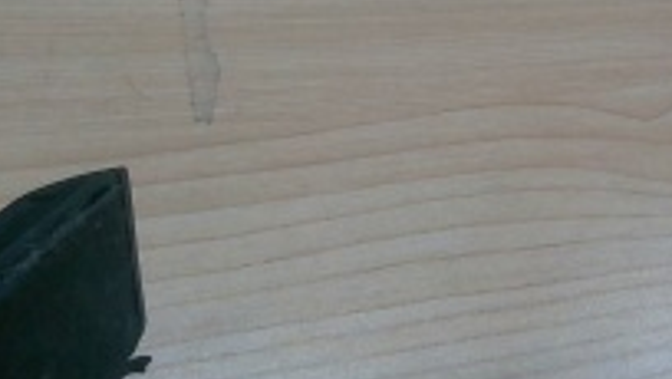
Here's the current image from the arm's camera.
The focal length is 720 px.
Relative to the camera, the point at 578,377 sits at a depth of 13.7 cm.
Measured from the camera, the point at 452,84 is 20.5 cm away.
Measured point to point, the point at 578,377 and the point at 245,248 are 7.6 cm apart.
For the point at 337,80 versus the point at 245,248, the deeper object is the point at 337,80.
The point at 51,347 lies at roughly 7.4 cm from the camera.
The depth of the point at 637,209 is 16.9 cm.
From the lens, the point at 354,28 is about 22.7 cm away.
